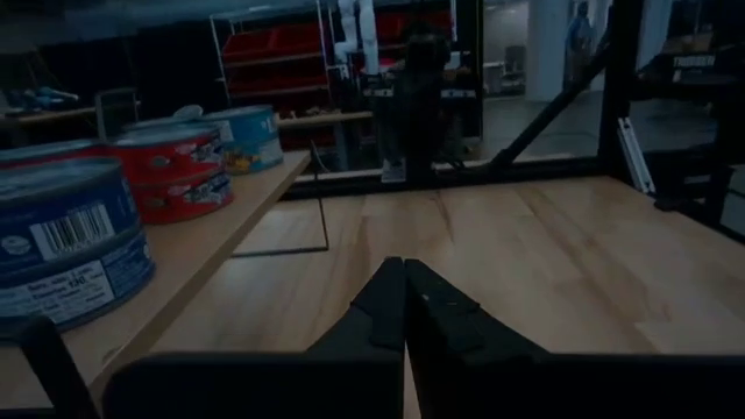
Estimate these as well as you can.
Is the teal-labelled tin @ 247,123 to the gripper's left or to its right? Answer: left
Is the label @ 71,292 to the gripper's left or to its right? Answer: left
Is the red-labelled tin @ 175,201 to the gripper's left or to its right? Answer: left
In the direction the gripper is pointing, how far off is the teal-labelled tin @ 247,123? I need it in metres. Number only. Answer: 0.309
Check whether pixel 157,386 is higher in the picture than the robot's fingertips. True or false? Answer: false
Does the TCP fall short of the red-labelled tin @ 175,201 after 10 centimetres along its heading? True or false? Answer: true
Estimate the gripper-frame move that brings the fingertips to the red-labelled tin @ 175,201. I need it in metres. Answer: left 0.161, then down 0.033, then forward 0.171
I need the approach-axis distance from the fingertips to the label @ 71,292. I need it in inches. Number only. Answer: 1.8
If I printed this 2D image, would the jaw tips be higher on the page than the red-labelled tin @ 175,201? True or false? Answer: false
